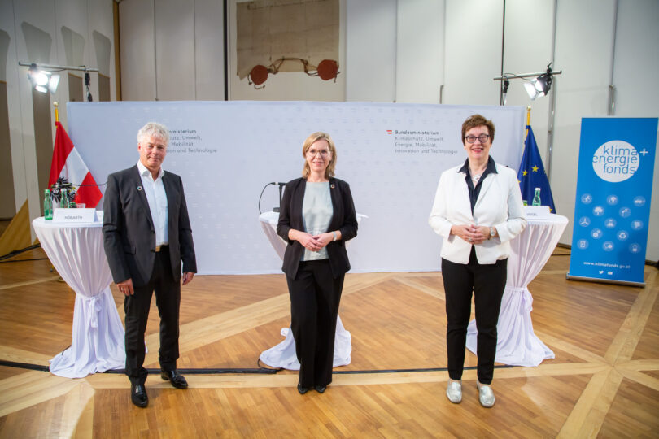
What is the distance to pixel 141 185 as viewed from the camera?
2.07 metres

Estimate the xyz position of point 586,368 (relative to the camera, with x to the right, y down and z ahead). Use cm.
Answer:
(173, 100, 269)

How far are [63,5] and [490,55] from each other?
738 cm

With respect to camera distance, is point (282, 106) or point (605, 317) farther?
point (282, 106)

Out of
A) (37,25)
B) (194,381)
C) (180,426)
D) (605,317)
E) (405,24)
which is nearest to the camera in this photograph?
(180,426)

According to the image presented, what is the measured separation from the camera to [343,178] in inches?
181

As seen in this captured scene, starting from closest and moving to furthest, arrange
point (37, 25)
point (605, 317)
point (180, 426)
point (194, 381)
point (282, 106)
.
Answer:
1. point (180, 426)
2. point (194, 381)
3. point (605, 317)
4. point (282, 106)
5. point (37, 25)

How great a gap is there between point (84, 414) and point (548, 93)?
7209 mm

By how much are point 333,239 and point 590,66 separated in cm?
606

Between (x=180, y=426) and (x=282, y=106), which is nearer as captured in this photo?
(x=180, y=426)

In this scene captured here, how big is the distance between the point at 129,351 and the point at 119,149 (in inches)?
115

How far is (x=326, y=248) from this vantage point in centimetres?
219

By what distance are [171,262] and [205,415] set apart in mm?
833

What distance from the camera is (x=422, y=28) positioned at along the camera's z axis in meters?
7.48

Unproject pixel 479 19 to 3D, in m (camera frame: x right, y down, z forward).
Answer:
(2.62, -3.51, 7.02)

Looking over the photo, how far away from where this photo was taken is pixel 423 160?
15.2 ft

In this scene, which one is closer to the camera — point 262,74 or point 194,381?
point 194,381

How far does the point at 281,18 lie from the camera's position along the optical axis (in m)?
7.82

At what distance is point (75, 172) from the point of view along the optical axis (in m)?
4.28

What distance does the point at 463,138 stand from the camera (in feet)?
7.11

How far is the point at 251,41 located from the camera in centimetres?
798

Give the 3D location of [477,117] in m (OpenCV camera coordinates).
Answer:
(0.76, -0.53, 2.08)

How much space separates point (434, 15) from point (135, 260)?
23.8ft
